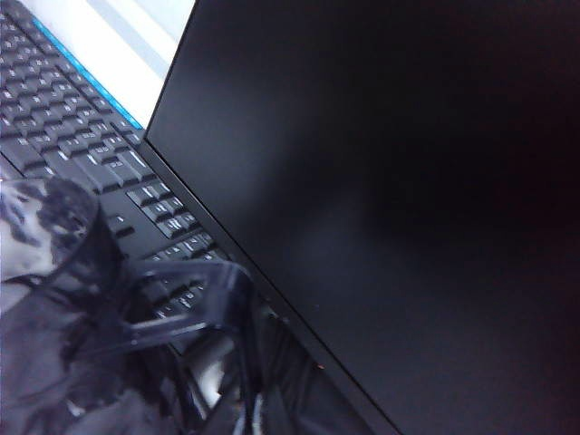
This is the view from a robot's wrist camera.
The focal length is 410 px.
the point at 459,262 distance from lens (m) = 0.187
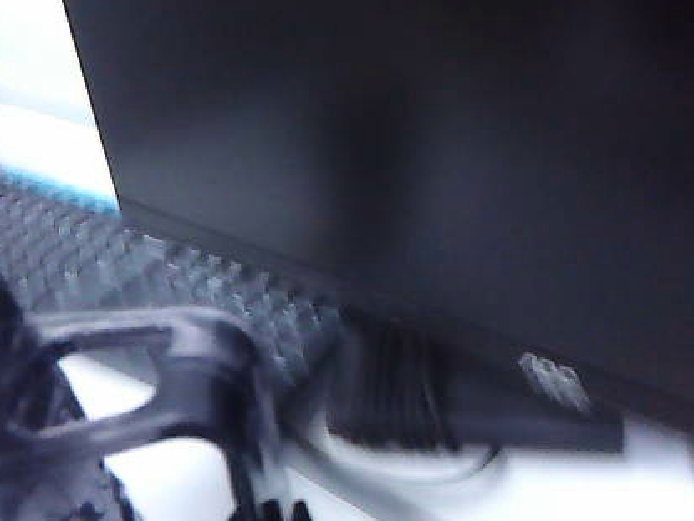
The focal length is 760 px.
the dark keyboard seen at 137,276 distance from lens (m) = 0.527
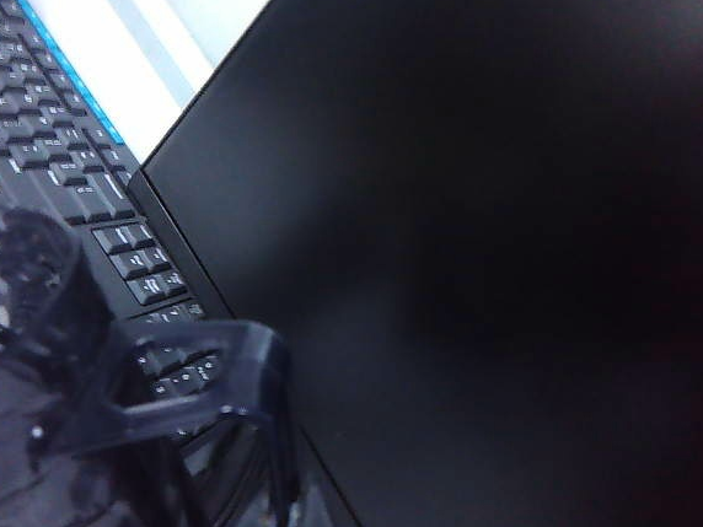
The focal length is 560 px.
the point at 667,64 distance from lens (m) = 0.172
